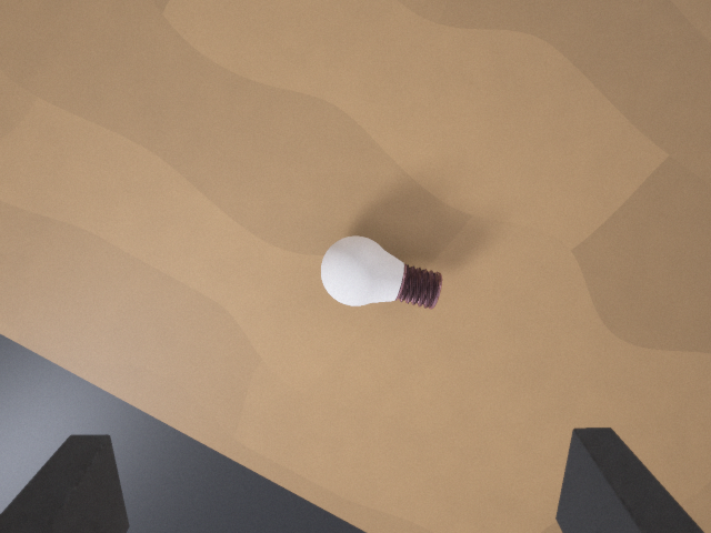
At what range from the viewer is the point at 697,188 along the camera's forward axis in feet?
0.68

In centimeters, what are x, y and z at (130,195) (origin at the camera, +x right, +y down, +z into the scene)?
(-9.8, -3.1, 21.4)

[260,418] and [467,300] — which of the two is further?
[260,418]

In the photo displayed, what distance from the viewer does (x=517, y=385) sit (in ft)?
0.80

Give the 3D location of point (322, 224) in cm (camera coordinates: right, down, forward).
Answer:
(-1.4, -1.8, 21.7)

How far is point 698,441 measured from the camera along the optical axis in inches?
9.94

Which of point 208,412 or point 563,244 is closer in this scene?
point 563,244

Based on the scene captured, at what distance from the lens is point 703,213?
21.2 centimetres

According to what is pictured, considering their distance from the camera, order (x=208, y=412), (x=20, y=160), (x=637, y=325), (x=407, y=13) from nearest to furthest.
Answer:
(x=407, y=13)
(x=20, y=160)
(x=637, y=325)
(x=208, y=412)

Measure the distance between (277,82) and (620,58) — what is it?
13.5 cm

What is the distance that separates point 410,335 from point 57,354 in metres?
0.17

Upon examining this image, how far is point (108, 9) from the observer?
7.44 inches

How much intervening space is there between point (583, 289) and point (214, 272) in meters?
0.17

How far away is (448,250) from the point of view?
220mm

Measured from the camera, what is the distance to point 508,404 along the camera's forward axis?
24.7cm

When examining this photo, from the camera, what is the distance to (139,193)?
21.4 cm

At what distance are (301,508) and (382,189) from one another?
0.18 m

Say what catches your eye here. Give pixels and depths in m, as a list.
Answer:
- bulb (376, 275): 0.196 m
